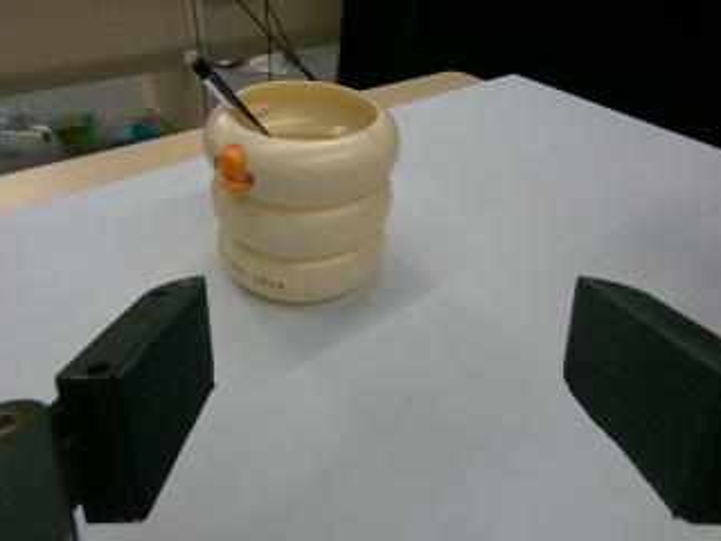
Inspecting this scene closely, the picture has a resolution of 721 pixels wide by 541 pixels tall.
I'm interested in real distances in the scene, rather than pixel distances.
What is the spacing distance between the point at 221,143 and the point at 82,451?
18.7 cm

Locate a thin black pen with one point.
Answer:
(224,93)

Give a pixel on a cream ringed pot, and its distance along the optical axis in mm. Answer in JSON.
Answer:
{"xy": [303, 190], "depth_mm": 226}

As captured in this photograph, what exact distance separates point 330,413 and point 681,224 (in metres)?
0.327

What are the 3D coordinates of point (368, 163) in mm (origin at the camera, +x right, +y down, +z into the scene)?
(4, -51, 235)

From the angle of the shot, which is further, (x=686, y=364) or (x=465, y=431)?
(x=465, y=431)

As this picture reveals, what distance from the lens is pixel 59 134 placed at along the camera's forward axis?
5.457 feet

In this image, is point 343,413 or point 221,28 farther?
point 221,28

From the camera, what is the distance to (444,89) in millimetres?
636

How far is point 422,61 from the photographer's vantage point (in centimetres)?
137.5

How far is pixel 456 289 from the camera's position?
0.304m

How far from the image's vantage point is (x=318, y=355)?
25.4 cm

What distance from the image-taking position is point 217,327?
26.1 cm

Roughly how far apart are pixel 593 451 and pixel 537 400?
0.033 meters

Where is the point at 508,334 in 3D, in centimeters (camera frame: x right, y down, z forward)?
(8.3, 3.6, 27.7)

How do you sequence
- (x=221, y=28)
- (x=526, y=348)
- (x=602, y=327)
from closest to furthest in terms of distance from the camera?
(x=602, y=327) < (x=526, y=348) < (x=221, y=28)

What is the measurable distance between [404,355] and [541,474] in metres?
0.085

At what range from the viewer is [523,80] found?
0.628 m

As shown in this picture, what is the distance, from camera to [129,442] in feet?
0.220
